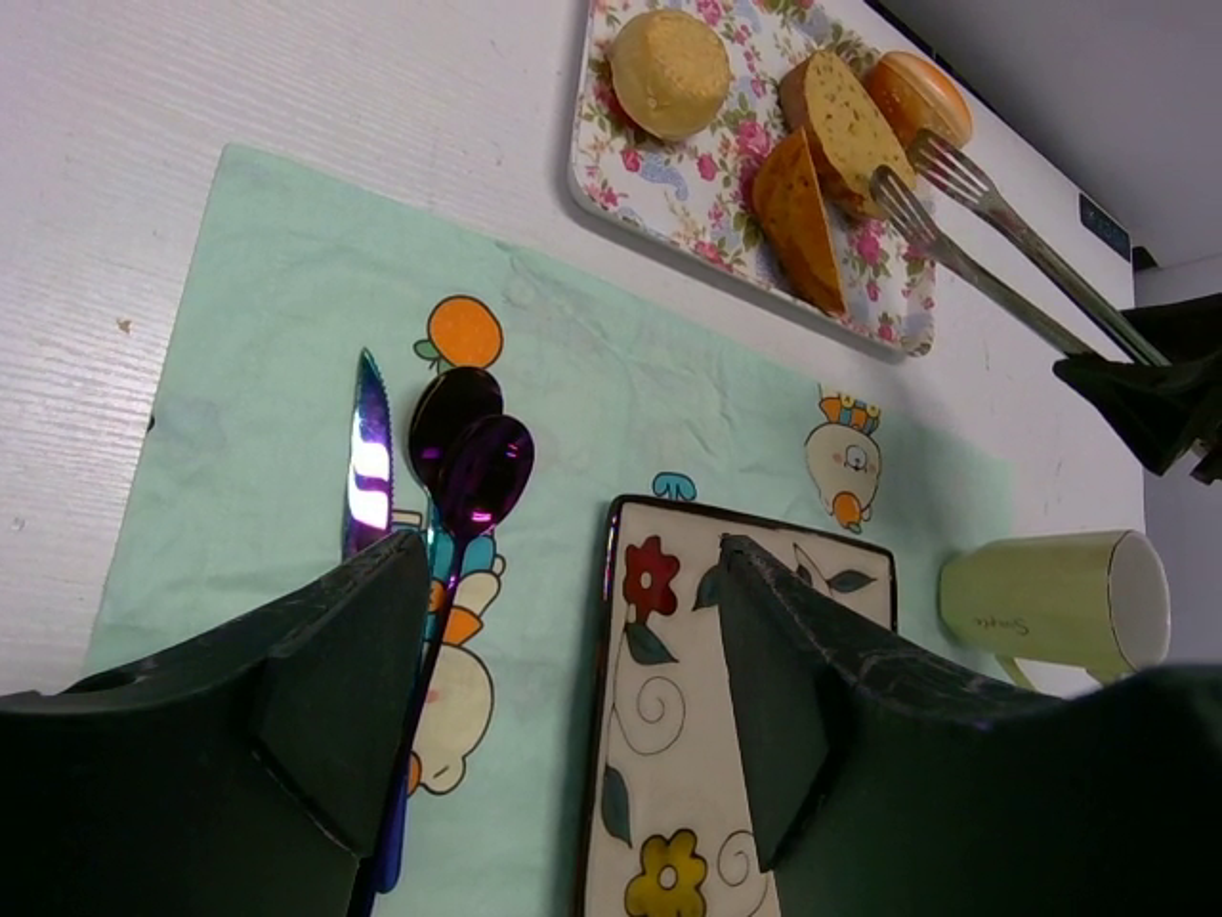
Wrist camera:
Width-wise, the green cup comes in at 2.9 inches.
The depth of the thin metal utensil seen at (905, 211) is 18.0 inches.
